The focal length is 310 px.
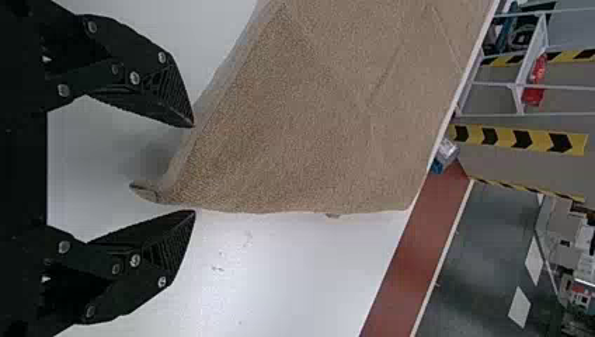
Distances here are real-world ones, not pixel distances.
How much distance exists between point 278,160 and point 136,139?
0.356ft

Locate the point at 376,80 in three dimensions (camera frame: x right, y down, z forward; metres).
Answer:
(0.083, -0.097, 0.340)

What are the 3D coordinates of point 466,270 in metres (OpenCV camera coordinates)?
(1.795, 1.125, 3.301)

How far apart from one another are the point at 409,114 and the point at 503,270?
17.003ft

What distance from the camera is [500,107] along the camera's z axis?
6.821 feet

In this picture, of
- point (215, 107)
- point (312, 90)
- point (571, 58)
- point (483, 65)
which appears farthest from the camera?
point (483, 65)

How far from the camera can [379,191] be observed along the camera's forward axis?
1.200 ft

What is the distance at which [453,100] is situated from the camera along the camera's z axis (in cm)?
48.8

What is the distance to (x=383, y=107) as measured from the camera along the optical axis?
1.165 ft

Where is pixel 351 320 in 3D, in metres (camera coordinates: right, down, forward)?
(0.066, 0.205, 0.405)

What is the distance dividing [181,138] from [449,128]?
2.388 m

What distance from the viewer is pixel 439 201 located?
247.0 centimetres

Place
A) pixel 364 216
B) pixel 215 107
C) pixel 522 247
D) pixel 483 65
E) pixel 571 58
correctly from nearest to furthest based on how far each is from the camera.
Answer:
pixel 215 107
pixel 364 216
pixel 571 58
pixel 483 65
pixel 522 247

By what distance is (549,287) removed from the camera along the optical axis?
794.4 cm

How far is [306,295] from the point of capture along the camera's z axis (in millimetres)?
338

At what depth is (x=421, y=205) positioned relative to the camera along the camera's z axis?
2.263 metres

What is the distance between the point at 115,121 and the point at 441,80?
42.2 cm

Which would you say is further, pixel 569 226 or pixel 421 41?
pixel 569 226

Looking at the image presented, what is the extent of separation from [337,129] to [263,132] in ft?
0.278

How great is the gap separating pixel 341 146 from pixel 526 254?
6.670 m

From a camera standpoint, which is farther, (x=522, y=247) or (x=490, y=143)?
(x=522, y=247)

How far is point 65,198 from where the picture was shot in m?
0.182

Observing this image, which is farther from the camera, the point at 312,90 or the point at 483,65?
the point at 483,65
